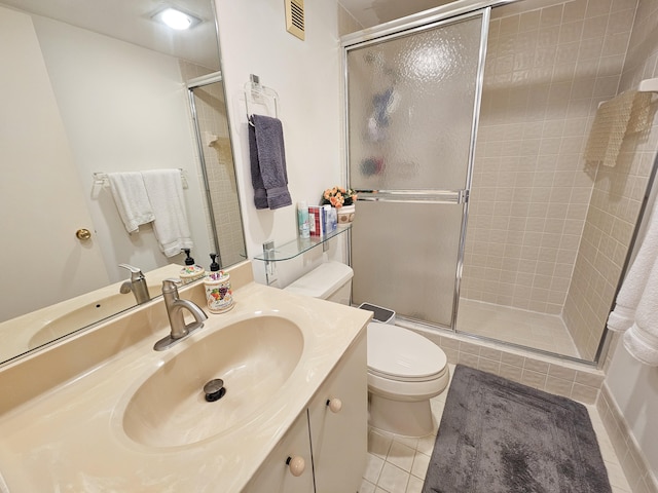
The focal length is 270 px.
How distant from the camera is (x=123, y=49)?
765mm

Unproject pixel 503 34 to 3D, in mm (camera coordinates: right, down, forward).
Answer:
(1248, -1520, 1941)

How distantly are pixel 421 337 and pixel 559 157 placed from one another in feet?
5.69

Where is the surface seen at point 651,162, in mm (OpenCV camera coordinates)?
(1408, -366, 1185)

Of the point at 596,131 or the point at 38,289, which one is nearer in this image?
the point at 38,289

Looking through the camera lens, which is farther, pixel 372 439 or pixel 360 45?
pixel 360 45

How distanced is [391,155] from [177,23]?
1204mm

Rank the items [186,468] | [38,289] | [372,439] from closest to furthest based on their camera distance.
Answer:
[186,468], [38,289], [372,439]

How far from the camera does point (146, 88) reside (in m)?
0.83

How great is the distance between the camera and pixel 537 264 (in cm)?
218

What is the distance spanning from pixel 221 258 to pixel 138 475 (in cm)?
74

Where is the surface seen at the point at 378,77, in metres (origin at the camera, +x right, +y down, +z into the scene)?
(0.30, -1.01, 1.61)

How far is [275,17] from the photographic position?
1.18 metres

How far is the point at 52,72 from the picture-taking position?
63 centimetres

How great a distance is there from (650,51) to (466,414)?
2063 mm

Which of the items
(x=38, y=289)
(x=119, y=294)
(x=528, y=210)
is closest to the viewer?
(x=38, y=289)

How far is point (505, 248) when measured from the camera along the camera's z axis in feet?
7.45

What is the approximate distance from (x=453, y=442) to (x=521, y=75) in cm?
242

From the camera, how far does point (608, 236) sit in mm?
1536

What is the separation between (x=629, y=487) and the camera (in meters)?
1.10

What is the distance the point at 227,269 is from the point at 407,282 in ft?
4.09

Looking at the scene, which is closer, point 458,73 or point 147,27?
point 147,27

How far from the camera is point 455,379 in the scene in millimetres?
1673
